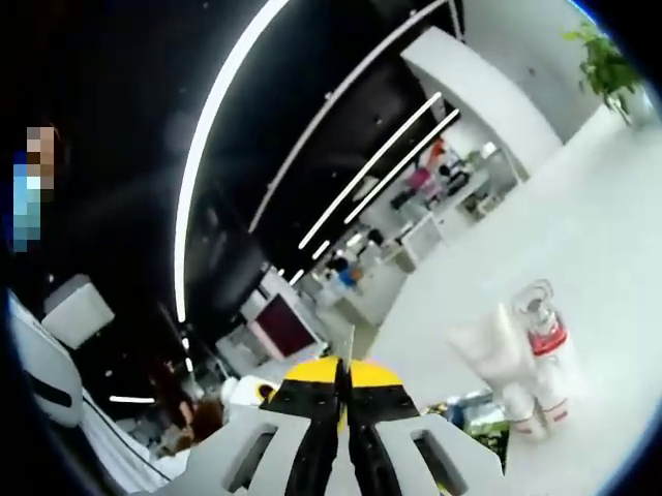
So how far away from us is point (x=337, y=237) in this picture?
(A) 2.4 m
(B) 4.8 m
B
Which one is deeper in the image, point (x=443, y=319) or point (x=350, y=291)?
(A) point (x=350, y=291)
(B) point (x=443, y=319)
A
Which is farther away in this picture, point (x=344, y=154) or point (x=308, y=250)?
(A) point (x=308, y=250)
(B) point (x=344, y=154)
A
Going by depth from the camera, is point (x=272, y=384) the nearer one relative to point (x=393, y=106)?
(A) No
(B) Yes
B
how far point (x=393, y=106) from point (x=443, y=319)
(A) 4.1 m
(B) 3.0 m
A
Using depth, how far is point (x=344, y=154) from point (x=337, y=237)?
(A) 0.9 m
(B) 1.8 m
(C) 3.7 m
B
